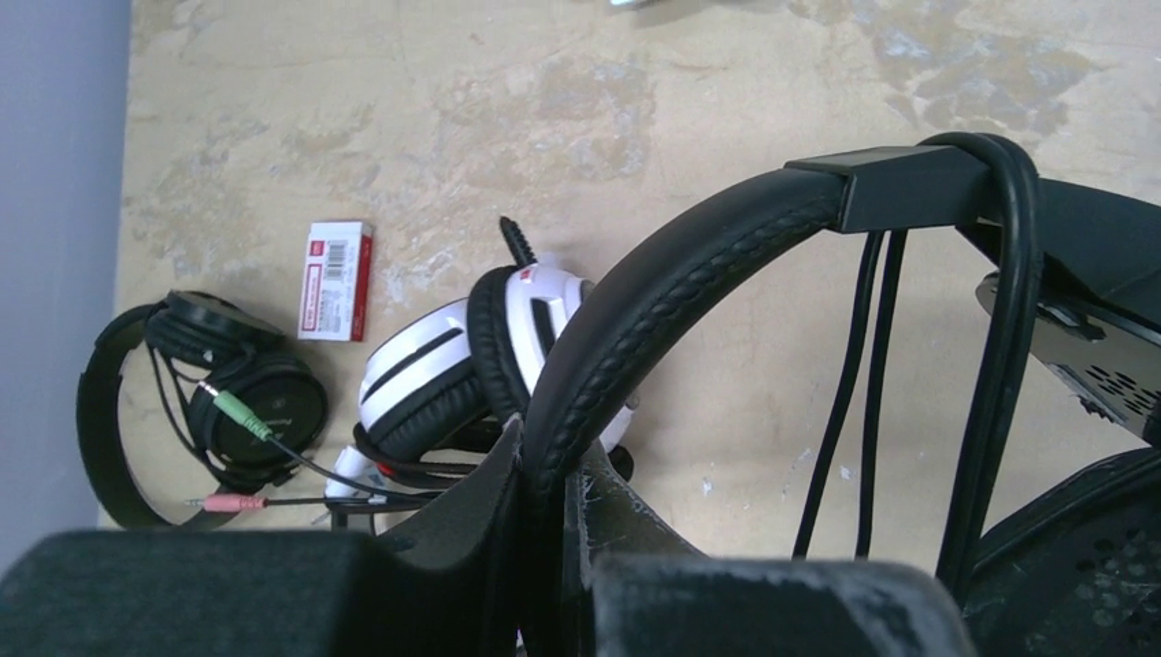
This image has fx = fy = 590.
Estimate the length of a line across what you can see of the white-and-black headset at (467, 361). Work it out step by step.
Physical size ≈ 14.6 cm
Endpoints: (359, 475), (557, 267)
Size in the image = √((557 - 359)² + (475 - 267)²) = 287 px
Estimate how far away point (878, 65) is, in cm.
32.4
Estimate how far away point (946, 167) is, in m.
0.097
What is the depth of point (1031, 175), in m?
0.097
